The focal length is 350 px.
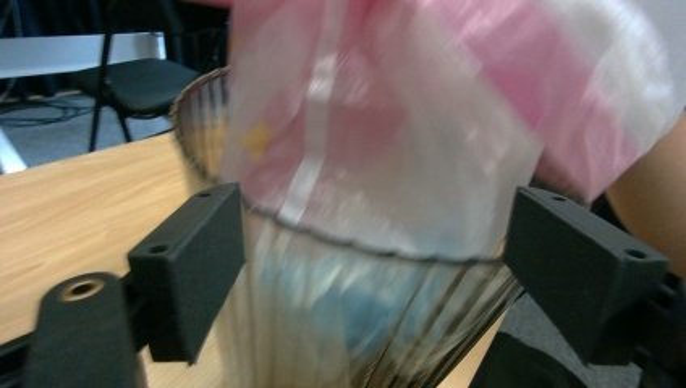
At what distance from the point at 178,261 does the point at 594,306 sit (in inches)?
3.21

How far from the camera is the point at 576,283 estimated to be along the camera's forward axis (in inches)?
2.84

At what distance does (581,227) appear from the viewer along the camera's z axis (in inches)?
2.86

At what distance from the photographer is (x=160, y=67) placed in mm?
1310

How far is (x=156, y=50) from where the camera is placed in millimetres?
1607

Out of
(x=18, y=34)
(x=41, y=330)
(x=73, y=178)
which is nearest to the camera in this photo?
(x=41, y=330)

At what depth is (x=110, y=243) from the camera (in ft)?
1.334

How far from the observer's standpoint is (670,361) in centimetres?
6.4

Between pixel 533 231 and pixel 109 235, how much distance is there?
46.4cm

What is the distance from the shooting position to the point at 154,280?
6.7cm

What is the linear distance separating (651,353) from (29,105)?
239.0 cm

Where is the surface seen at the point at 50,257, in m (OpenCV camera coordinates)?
(-0.317, 0.069, 0.377)

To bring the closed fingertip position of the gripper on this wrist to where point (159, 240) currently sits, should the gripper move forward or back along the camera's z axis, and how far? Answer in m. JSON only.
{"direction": "back", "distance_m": 0.041}

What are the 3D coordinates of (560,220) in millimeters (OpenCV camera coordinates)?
(47, 6, 76)

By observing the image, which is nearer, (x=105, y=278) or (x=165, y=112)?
(x=105, y=278)

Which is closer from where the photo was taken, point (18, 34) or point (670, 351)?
point (670, 351)

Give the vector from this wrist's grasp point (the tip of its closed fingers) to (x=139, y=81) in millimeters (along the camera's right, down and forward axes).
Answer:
(-693, -388, 1061)

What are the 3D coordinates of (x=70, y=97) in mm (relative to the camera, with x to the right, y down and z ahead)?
(-1484, -527, 1895)

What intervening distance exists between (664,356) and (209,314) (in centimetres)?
9.2

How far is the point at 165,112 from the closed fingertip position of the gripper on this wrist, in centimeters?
119.0

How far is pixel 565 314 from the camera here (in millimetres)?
76

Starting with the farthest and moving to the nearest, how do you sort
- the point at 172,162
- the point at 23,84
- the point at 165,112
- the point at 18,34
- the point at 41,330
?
the point at 23,84
the point at 18,34
the point at 165,112
the point at 172,162
the point at 41,330

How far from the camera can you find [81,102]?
1.874 metres

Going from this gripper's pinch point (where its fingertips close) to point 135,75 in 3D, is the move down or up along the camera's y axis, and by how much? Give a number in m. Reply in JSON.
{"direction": "up", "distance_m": 0.420}

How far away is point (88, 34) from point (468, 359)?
2133 millimetres

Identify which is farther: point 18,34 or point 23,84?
point 23,84

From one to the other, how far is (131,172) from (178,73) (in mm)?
917
